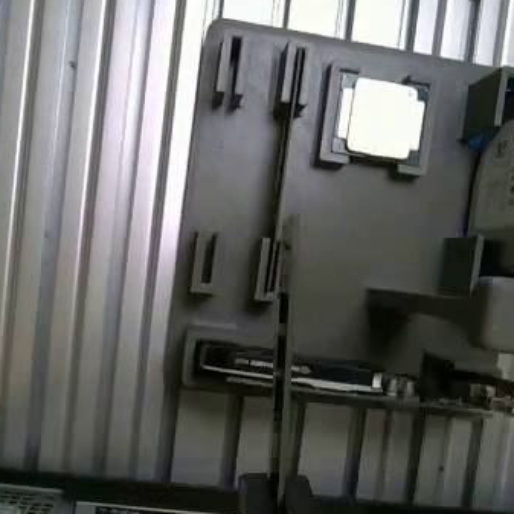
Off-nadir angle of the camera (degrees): 10
